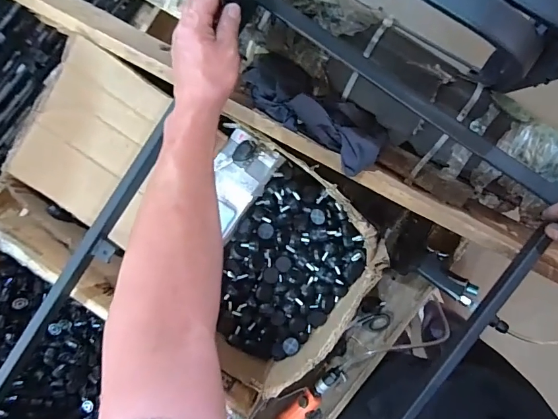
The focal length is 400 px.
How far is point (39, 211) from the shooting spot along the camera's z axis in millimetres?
714

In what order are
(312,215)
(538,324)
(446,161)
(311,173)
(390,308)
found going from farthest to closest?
(538,324) → (390,308) → (312,215) → (311,173) → (446,161)

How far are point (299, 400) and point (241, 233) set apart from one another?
1.114 feet

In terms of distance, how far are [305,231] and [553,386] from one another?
123.3cm

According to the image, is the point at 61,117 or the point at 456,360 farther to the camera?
the point at 61,117

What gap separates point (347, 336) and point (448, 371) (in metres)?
0.310

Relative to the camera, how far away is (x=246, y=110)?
1.898 feet

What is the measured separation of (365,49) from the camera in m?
0.522

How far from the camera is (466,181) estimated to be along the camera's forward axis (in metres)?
0.531

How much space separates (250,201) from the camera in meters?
0.696

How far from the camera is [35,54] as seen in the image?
1.282 meters

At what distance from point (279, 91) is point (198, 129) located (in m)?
0.171

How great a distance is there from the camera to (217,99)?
1.505ft

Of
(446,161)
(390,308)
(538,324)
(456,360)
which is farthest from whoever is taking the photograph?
(538,324)

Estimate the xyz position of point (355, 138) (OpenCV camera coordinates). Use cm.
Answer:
(10.5, -9.6, 53.3)

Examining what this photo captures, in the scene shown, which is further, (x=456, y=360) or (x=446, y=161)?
(x=446, y=161)

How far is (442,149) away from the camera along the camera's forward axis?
52.3cm

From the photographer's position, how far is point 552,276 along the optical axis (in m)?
0.499

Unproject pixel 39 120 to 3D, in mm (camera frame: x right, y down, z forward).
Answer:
(-360, -136, 661)

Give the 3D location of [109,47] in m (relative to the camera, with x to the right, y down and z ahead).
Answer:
(-0.241, -0.234, 0.614)

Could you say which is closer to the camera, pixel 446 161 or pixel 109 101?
pixel 446 161

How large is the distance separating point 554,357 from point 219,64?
1472mm

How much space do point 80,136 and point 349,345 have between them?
1.950ft
